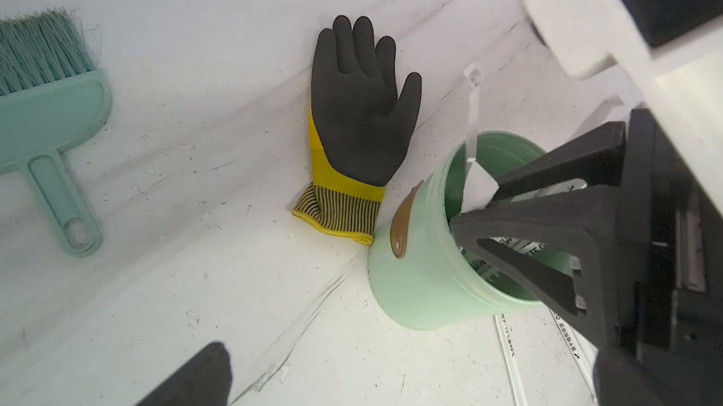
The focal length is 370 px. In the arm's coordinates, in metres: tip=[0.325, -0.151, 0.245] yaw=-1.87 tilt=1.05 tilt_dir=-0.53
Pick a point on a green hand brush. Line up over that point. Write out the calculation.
Green hand brush: pixel (0, 107)
Where the gripper would land: (306, 379)
Gap right in the picture ~ -0.243 m
Gap up in the picture ~ 0.161 m
Picture right, in the arm's axes = (cos(yaw), sin(yaw)) = (cos(-1.87), sin(-1.87)) = (-0.295, -0.956)
Picture up, in the arm's axes = (-sin(yaw), cos(yaw)) = (0.956, -0.295)
Move = gap right * picture right + gap up * picture up = -0.243 * (-0.295, -0.956) + 0.161 * (0.956, -0.295) = (0.226, 0.185) m
Goal = tip + move = (0.325, -0.151) + (0.226, 0.185) = (0.551, 0.034) m
Distance to move = sqrt(0.226**2 + 0.185**2) = 0.292 m
Lined up to begin with (within 0.02 m)? 0.292 >= 0.02, so no
